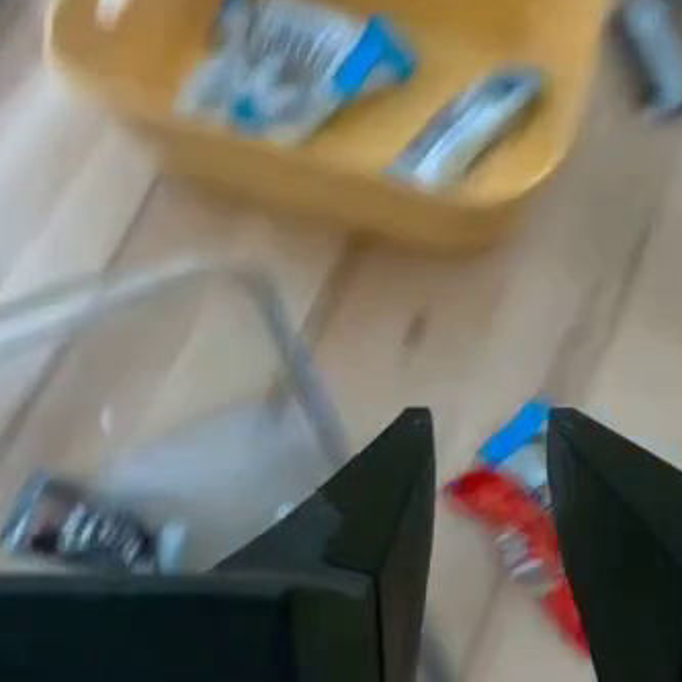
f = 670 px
Q1. How far off is the dark bar from the fingertips in each gripper direction? (in inches) A rough figure will do.
A1. 6 inches left, 4 inches down, 4 inches forward

